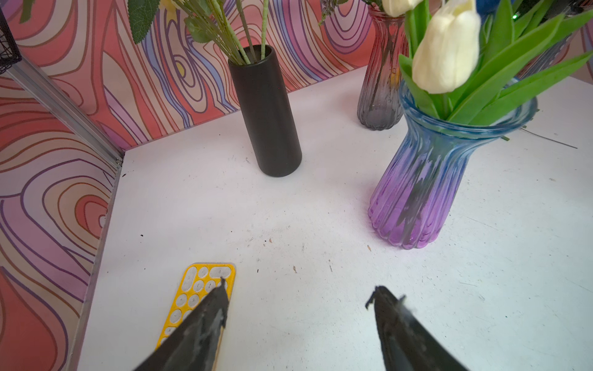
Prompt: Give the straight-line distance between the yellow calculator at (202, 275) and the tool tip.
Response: Roughly 0.296 m

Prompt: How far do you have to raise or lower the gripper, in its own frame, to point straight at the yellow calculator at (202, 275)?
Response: 0.186 m down

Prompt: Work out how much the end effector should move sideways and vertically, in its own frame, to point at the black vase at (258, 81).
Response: 0.057 m left, 0.074 m up

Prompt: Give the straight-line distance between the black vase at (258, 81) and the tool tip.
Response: Roughly 0.280 m

